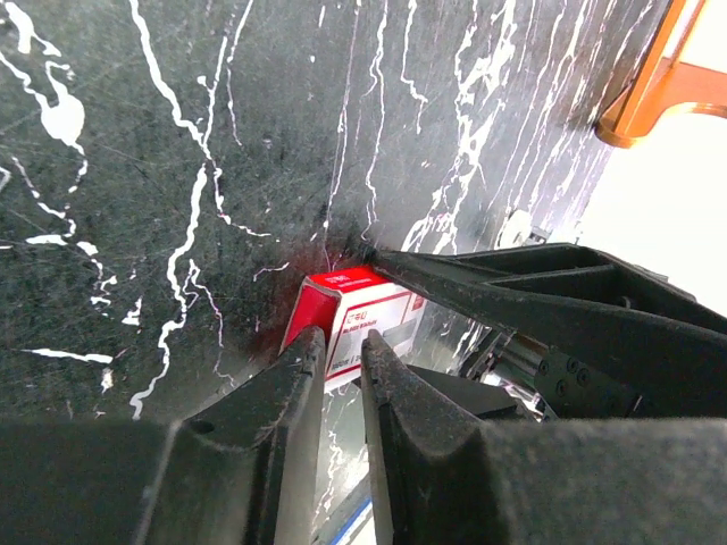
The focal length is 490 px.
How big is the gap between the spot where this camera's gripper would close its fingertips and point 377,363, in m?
0.04

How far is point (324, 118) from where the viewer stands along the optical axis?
0.12 m

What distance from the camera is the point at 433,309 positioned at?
28.2 centimetres

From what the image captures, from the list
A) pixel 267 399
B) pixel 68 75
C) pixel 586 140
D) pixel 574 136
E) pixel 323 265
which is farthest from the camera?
pixel 586 140

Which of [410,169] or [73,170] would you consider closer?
[73,170]

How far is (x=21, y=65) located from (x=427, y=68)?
0.11m

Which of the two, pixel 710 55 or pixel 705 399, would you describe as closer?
pixel 705 399

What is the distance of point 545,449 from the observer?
33 millimetres

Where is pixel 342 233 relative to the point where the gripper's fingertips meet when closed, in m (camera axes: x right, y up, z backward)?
(0.001, 0.031, -0.003)

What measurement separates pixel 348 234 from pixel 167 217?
0.232ft

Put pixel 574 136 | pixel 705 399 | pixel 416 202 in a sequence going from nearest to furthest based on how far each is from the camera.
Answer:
pixel 705 399 < pixel 416 202 < pixel 574 136

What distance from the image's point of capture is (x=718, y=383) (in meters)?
0.11

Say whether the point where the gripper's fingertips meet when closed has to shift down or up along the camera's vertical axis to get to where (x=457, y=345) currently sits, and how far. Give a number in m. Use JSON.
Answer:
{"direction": "down", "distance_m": 0.039}

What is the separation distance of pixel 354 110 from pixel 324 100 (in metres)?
0.01

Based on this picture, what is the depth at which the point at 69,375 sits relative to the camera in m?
0.09

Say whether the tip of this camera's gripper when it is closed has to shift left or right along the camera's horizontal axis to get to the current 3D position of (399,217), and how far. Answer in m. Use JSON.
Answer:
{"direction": "right", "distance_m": 0.020}

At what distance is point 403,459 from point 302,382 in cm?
4.3

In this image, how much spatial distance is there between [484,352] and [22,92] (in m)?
0.48

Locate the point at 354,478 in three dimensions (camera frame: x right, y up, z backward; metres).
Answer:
(-0.006, -0.136, -0.322)

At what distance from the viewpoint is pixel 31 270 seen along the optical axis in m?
0.07

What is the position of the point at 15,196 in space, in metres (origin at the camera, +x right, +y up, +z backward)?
(-0.050, 0.011, -0.068)

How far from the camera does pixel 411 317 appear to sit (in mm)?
190

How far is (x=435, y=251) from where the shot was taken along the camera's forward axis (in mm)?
235

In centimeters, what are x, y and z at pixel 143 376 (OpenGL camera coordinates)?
(-4.9, -2.3, -10.8)

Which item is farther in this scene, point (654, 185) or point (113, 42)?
point (654, 185)

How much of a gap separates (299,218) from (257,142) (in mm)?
30

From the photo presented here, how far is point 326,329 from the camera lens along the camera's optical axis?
147 mm
